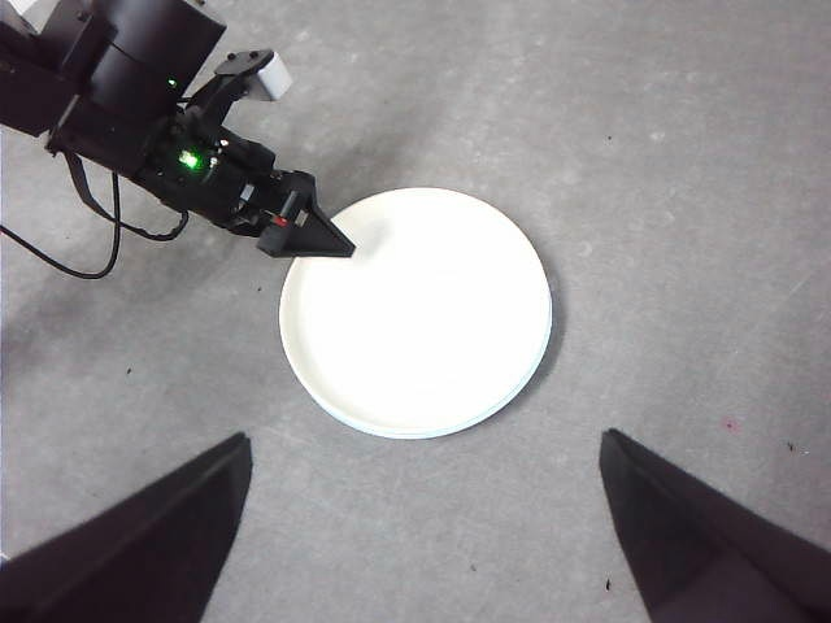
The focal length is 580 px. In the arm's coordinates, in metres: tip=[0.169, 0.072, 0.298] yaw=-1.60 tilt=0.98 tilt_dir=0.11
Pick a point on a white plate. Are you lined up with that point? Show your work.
White plate: pixel (417, 312)
Spot straight below the gripper: (516, 617)
Gap right in the image ≈ -0.060 m
Gap up in the image ≈ 0.213 m
Image right, in the arm's axes = (cos(yaw), sin(yaw)) = (cos(-1.60), sin(-1.60)) = (-0.029, -1.000)
Image up, in the arm's axes = (-sin(yaw), cos(yaw)) = (1.000, -0.029)
Move = gap right * image right + gap up * image up = -0.060 * (-0.029, -1.000) + 0.213 * (1.000, -0.029) = (0.215, 0.054) m
Target = tip + move = (0.169, 0.072) + (0.215, 0.054) = (0.384, 0.126) m
Length of the move = sqrt(0.215^2 + 0.054^2) = 0.222 m
Lined up (within 0.02 m)? 0.222 >= 0.02, so no
